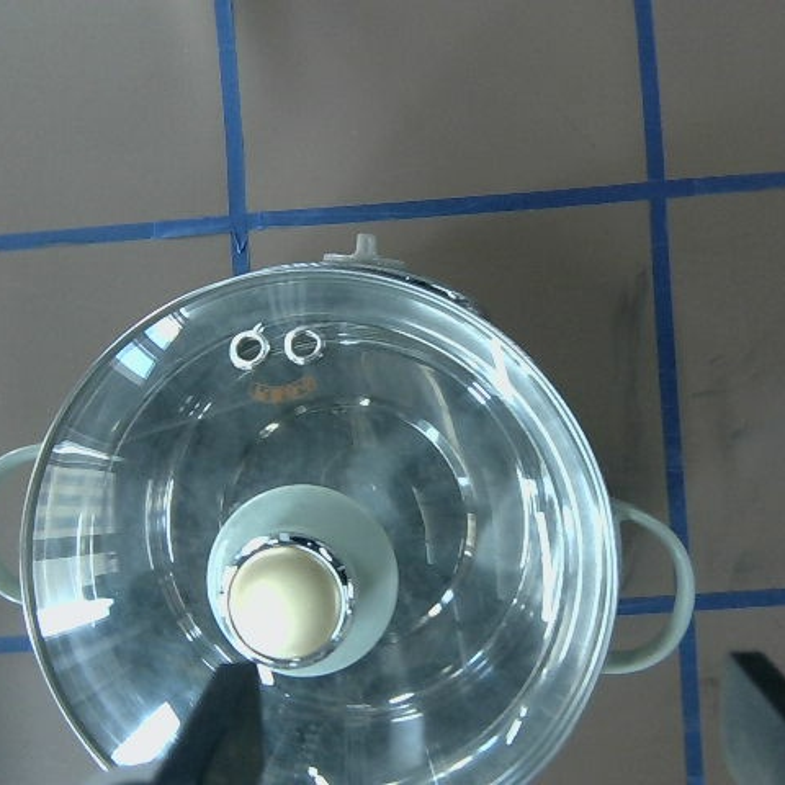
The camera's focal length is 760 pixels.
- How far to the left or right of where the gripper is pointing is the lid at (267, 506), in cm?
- left 7.1 cm
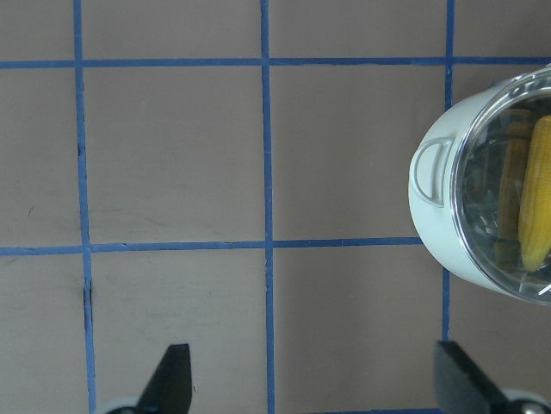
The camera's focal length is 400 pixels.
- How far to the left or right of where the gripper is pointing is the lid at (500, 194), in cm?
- right 26.8 cm
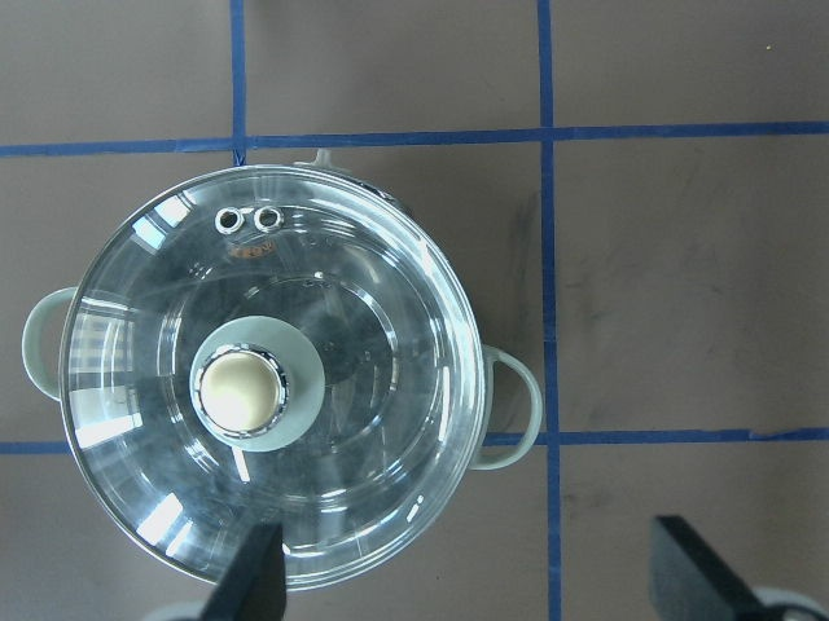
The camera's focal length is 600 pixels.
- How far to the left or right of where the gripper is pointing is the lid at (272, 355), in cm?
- left 8.2 cm
